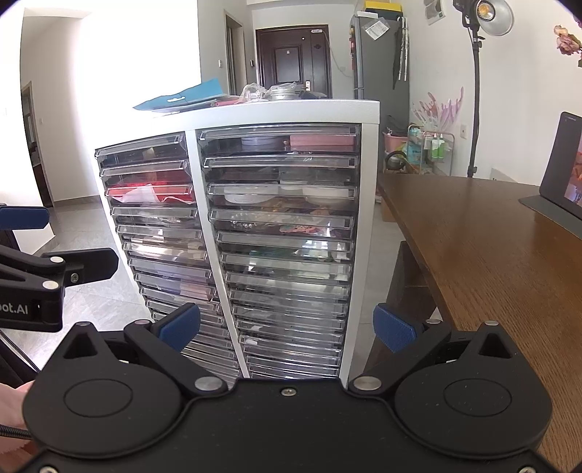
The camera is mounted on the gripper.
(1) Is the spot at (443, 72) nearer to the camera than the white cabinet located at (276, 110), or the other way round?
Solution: The white cabinet located at (276, 110) sits closer.
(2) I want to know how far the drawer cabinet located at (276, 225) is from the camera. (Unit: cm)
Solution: 43.1 cm from the camera.
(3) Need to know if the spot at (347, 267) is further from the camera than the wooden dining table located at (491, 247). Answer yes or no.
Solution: Yes.
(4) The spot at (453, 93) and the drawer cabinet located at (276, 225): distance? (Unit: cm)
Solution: My estimate is 175.2 cm.
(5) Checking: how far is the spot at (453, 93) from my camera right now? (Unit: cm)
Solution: The spot at (453, 93) sits about 136.4 cm away.
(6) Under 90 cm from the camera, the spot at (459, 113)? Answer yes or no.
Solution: No.
